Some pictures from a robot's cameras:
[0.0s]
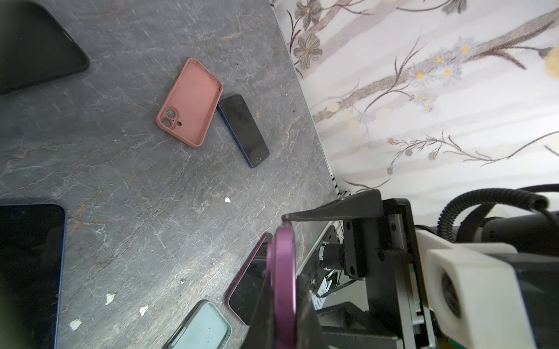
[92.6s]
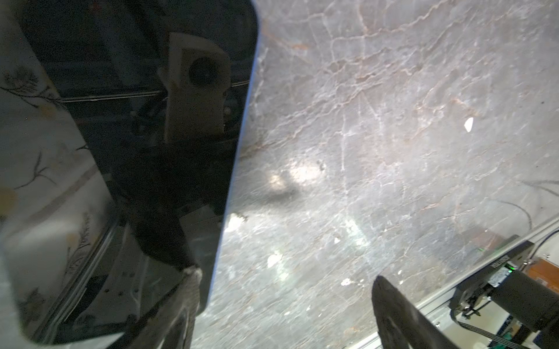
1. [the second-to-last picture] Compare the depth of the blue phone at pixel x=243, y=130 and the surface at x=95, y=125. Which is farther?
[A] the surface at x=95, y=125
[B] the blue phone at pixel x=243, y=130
[B] the blue phone at pixel x=243, y=130
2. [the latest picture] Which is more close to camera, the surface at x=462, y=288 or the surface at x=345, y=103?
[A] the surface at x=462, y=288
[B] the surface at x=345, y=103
[B] the surface at x=345, y=103
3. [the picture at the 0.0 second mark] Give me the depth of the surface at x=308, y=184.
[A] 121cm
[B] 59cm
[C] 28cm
[B] 59cm
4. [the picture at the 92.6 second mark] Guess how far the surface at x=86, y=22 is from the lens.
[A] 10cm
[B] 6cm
[B] 6cm
